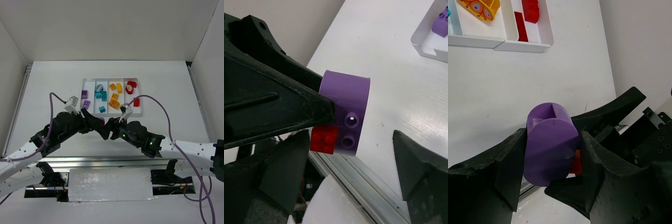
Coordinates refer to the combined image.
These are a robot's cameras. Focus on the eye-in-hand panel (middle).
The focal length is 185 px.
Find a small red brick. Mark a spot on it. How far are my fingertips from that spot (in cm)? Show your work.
Where the fingertips would meet: pixel (350, 135), depth ≈ 14.9 cm
Small red brick: pixel (325, 141), depth ≈ 11.3 cm
Forward = object depth - fingertip depth = 11.3 - 14.9 = -3.6 cm
Right of the fingertips ≈ -1.4 cm
Down from the fingertips ≈ -0.1 cm
Distance = sqrt(forward^2 + right^2 + down^2) = sqrt((-3.6)^2 + (-1.4)^2 + (-0.1)^2) = 3.9 cm
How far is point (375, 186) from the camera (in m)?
0.336
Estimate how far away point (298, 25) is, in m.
0.612
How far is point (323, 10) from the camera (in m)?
0.640
